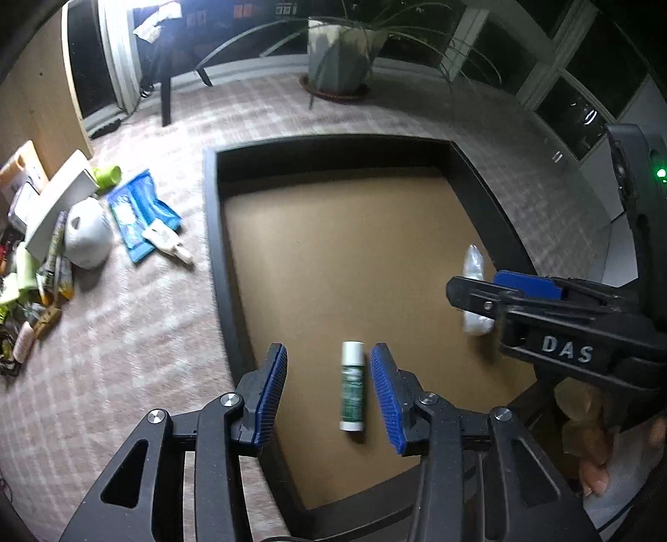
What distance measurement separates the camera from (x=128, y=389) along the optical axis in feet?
0.520

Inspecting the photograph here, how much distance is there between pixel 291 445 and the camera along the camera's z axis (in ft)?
0.553

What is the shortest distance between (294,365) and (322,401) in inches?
1.44

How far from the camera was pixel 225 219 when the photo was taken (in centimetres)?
23.6

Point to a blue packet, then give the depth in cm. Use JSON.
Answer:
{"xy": [138, 212], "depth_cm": 22.2}

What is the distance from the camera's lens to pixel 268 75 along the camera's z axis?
380 mm

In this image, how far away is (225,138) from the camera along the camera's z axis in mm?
285

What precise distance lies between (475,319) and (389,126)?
0.318 meters

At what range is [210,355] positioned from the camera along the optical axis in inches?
7.37

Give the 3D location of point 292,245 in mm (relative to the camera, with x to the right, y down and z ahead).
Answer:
(-34, -34, 235)

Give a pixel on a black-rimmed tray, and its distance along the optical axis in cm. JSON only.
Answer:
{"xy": [212, 233], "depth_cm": 17.8}

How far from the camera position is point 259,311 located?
207 millimetres

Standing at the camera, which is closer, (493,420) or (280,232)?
(493,420)

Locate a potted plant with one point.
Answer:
(342, 54)

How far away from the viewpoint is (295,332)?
0.670ft

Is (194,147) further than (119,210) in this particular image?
Yes

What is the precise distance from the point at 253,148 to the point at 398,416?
0.878ft

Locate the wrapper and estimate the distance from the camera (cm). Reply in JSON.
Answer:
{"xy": [473, 267], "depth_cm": 22.6}

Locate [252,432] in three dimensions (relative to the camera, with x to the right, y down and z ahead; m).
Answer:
(-0.024, 0.046, 0.067)

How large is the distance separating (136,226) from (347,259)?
22.9 cm

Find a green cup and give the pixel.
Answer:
(106,175)

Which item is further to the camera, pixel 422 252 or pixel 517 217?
pixel 517 217
